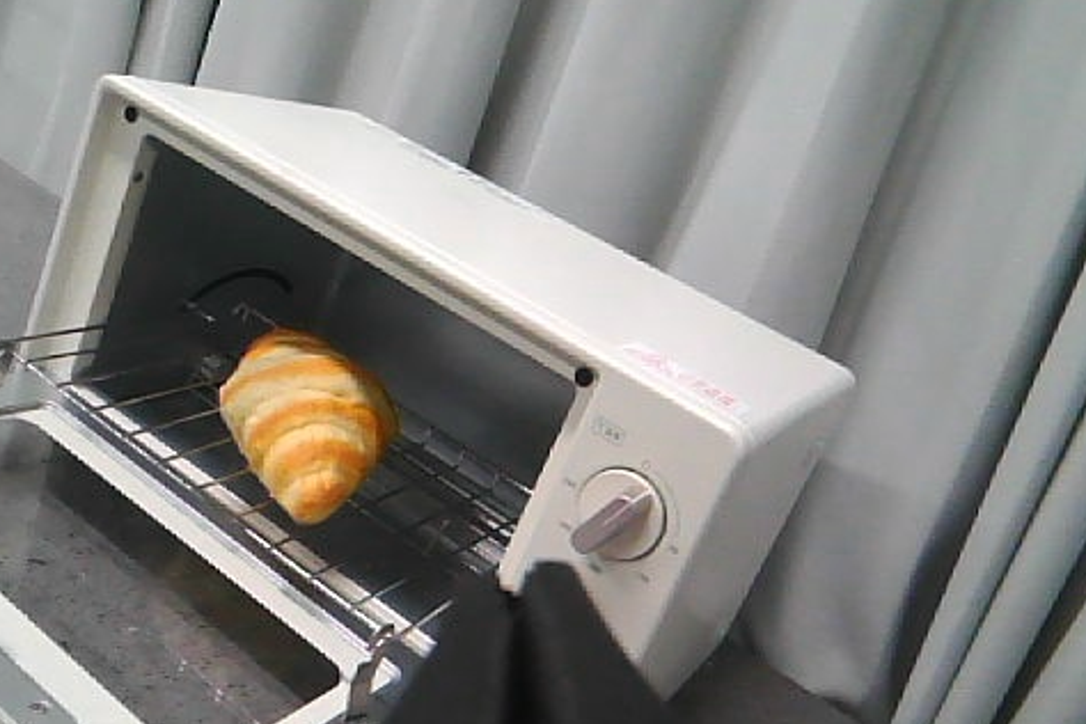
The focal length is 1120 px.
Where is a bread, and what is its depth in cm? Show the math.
Position in the image: (308, 415)
Edge pixels: (253, 468), (357, 364)
Apparent span = √((357 - 253)² + (468 - 364)²) = 147 px
Actual span ≈ 7.1 cm
Depth = focal length · actual span / apparent span = 1120 · 7.1 / 147 = 54.1 cm
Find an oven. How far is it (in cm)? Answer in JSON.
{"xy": [46, 537], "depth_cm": 53.7}
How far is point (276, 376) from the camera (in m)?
0.527
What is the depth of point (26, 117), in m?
0.991
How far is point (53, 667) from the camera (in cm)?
41.5
